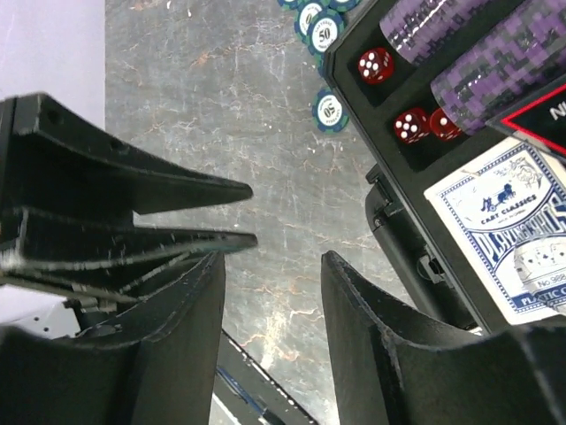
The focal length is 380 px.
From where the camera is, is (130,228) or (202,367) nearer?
(202,367)

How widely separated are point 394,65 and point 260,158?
0.616 feet

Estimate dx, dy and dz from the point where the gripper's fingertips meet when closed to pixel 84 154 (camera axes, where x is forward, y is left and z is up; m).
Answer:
(0.026, 0.088, 0.044)

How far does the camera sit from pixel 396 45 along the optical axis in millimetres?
221

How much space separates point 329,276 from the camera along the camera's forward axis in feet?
0.40

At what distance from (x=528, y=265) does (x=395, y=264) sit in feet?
0.35

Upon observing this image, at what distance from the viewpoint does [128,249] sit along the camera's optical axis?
0.572ft

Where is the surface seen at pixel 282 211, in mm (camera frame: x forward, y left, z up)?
(405, 1, 1)

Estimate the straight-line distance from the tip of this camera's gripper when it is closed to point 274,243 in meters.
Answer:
0.27

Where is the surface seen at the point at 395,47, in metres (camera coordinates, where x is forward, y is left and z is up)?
(0.222, -0.065, 0.095)

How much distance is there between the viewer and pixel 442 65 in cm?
22.0

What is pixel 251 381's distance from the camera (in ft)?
1.65

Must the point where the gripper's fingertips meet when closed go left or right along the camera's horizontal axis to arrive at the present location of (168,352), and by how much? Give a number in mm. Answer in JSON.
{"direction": "left", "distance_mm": 16}

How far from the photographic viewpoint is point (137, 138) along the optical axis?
23.43 inches

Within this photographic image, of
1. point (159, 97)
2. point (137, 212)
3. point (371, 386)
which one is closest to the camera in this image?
point (371, 386)

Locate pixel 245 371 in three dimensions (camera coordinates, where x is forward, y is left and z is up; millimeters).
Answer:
(508, 50, -212)

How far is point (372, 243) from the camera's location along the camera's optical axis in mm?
337

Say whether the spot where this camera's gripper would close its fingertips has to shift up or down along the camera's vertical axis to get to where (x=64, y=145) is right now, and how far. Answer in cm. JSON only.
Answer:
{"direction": "up", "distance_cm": 4.7}

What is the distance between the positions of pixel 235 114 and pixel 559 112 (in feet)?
1.03

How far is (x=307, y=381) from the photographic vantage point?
429 millimetres

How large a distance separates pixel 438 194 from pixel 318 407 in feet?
1.00

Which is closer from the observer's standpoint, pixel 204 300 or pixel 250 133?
pixel 204 300

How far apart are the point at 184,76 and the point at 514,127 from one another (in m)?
0.40

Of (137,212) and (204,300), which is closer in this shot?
(204,300)

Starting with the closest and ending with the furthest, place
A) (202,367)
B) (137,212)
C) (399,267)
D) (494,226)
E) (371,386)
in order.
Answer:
(371,386), (202,367), (494,226), (137,212), (399,267)

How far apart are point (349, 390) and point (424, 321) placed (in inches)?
0.99

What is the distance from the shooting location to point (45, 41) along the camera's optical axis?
0.61 meters
